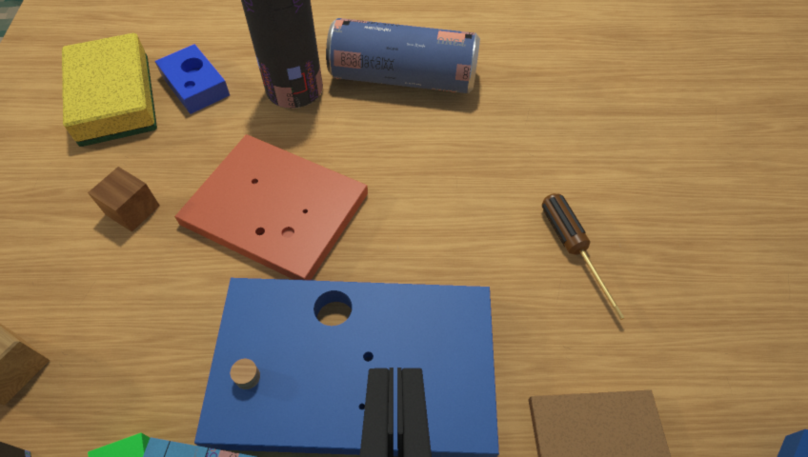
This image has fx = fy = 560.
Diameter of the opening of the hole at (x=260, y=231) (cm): 0.7 cm
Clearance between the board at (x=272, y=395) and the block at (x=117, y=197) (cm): 10.2 cm
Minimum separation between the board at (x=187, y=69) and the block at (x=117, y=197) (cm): 8.9 cm
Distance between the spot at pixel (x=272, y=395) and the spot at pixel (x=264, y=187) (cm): 17.1 cm
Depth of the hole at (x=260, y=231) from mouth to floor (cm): 0.8 cm
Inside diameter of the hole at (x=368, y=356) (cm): 0.7 cm
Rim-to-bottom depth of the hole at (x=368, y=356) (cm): 1.0 cm
